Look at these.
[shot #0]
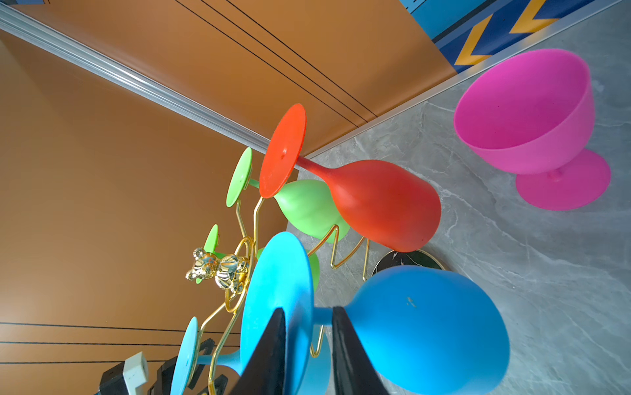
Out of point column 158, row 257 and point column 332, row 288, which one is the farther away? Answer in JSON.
{"result": "point column 158, row 257"}
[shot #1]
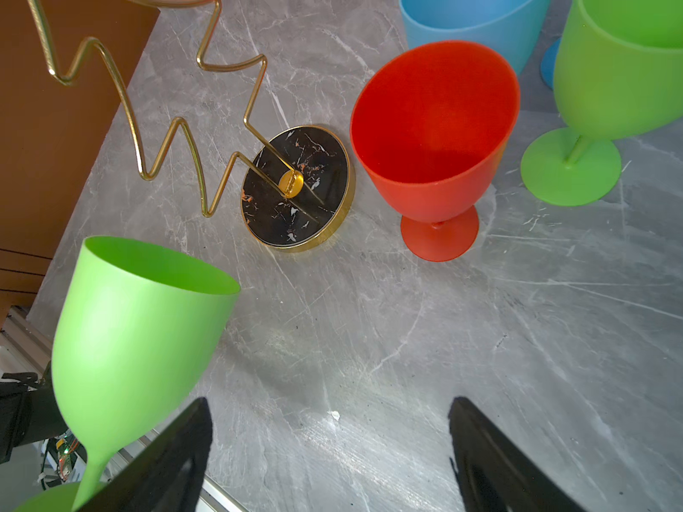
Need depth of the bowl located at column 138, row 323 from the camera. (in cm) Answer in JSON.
{"result_cm": 13.2}
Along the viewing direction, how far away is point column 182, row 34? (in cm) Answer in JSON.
{"result_cm": 56.0}
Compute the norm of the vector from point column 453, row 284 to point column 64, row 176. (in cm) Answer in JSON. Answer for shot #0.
{"result_cm": 84.5}
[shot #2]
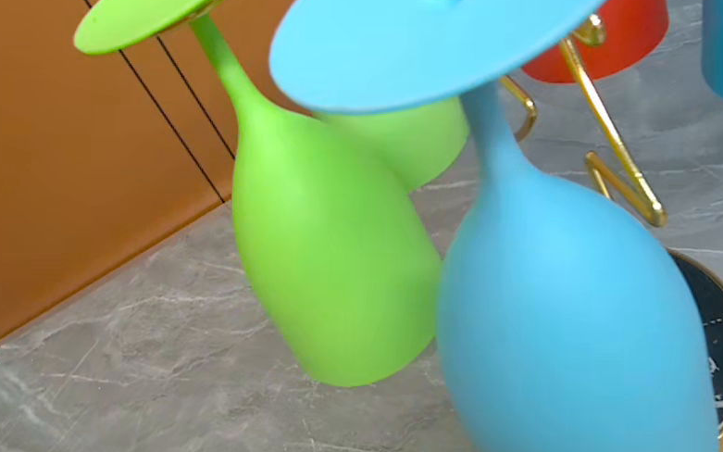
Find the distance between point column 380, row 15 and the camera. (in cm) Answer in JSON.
{"result_cm": 12.8}
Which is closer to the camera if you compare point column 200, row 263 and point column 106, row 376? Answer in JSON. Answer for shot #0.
{"result": "point column 200, row 263"}
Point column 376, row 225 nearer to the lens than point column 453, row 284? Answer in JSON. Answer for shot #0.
{"result": false}
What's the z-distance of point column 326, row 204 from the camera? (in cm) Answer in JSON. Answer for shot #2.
{"result_cm": 23.9}
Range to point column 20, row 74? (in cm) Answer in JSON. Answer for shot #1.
{"result_cm": 48.4}
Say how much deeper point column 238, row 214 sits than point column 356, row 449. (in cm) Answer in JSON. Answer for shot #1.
{"result_cm": 11.9}
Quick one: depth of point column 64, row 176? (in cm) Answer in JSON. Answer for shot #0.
{"result_cm": 56.9}
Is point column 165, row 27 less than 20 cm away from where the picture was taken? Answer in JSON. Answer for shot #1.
{"result": false}
